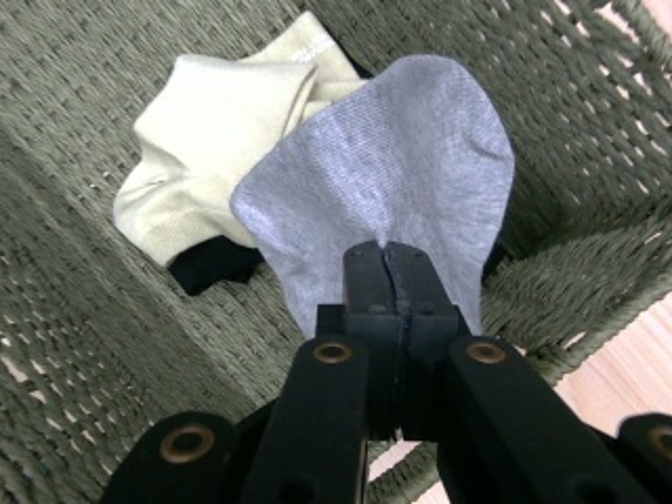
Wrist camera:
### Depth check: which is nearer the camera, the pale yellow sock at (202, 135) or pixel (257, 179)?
Comparing the pale yellow sock at (202, 135) with pixel (257, 179), the nearer to the camera is pixel (257, 179).

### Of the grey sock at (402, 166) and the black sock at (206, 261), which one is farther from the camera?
In this photo, of the black sock at (206, 261) and the grey sock at (402, 166), the more distant one is the black sock.

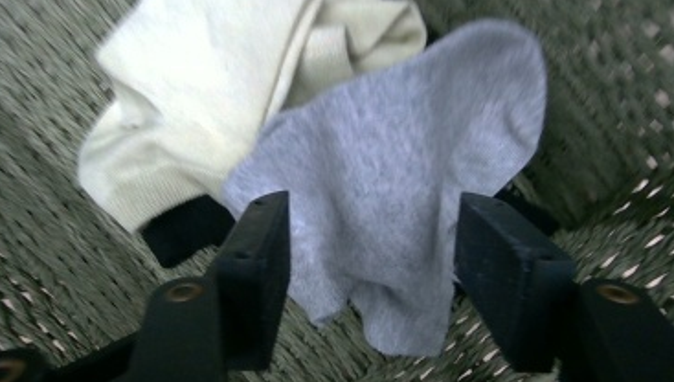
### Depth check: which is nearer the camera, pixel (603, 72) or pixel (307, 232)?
Comparing pixel (603, 72) with pixel (307, 232), the nearer to the camera is pixel (307, 232).

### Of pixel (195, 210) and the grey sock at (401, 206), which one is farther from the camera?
In this photo, of the grey sock at (401, 206) and pixel (195, 210), the more distant one is pixel (195, 210).

